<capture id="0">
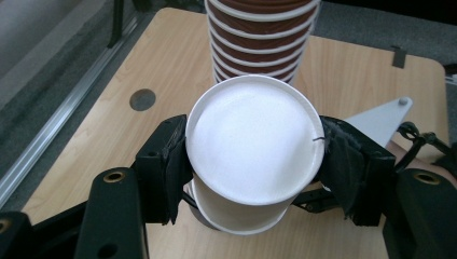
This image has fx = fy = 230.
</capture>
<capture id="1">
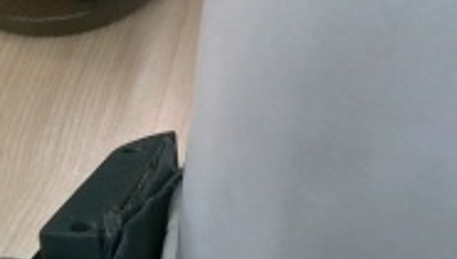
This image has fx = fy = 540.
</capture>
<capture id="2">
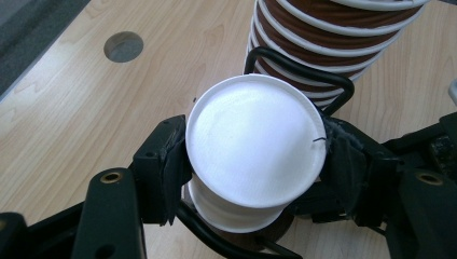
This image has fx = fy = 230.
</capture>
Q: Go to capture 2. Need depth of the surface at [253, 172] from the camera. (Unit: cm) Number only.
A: 8.2
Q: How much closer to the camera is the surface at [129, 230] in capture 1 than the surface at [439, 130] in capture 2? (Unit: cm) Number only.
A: 7.4
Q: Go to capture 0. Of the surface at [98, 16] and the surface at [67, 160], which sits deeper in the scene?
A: surface at [98, 16]
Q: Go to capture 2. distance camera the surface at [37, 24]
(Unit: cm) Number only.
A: 113.8
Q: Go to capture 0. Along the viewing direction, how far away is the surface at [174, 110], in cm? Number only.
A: 42.2
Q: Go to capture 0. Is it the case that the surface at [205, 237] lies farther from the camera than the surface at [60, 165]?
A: no
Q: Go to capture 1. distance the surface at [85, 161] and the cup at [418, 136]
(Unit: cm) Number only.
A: 16.4
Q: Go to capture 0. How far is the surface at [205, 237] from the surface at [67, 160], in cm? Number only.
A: 26.4
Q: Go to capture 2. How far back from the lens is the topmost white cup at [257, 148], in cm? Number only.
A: 8.5
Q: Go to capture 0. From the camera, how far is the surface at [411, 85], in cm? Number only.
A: 41.9
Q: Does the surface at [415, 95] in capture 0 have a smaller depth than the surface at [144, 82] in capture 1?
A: no
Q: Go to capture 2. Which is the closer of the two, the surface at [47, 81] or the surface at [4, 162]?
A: surface at [4, 162]
